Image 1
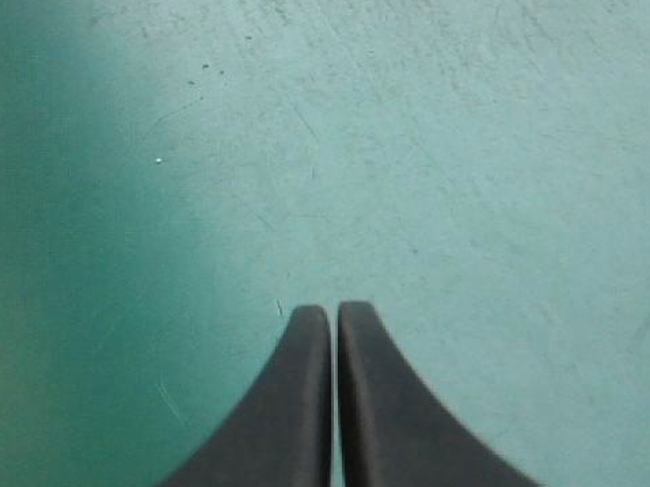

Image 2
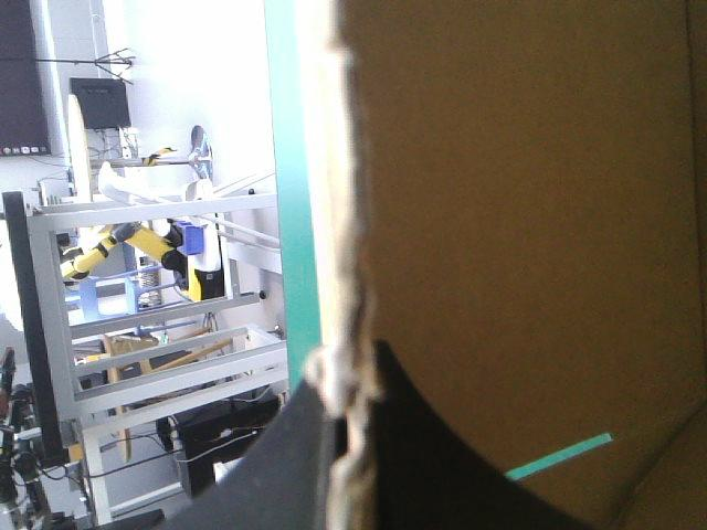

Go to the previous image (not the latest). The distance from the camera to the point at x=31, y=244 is 0.309 meters.
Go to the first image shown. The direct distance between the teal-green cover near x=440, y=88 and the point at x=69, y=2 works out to 0.225 meters.
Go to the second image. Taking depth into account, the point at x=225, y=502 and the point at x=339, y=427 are 0.024 meters apart.
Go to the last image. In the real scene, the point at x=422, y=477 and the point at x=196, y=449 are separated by 3.442 meters, point to point.
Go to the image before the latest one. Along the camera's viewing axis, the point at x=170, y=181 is 0.322 meters out.
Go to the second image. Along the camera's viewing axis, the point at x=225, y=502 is 0.064 meters out.
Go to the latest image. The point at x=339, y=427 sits 0.084 meters from the camera.
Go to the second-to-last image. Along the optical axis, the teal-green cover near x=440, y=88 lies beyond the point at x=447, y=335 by 0.062 meters.
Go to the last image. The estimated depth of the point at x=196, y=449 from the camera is 3.171 meters.
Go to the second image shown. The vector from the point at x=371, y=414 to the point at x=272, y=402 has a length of 3.473 meters.
